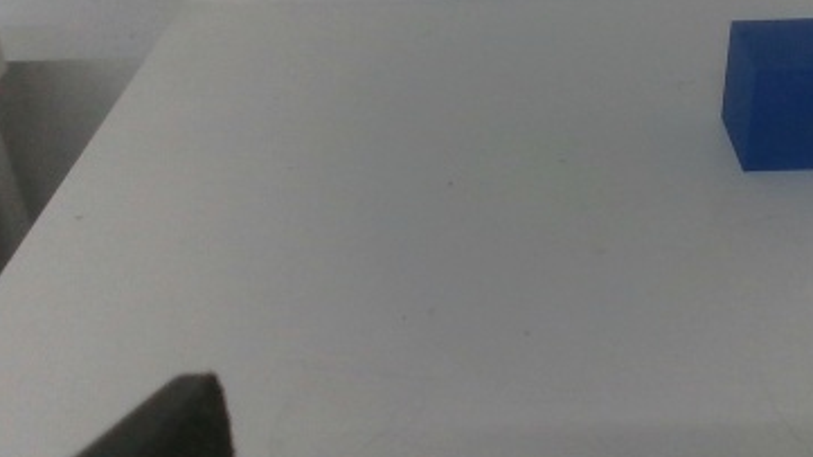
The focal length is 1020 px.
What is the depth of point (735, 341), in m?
0.37
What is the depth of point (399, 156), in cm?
48.4
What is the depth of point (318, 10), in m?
0.65
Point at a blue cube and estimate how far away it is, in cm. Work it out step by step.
Position in the image: (798, 61)
Opposite edges: (799, 21), (799, 167)
Size in the image = 167 - 21 = 146 px
Real size ~ 6.8 cm
Distance = focal length * real size / size in the image = 1020 * 6.8 / 146 = 47.5 cm
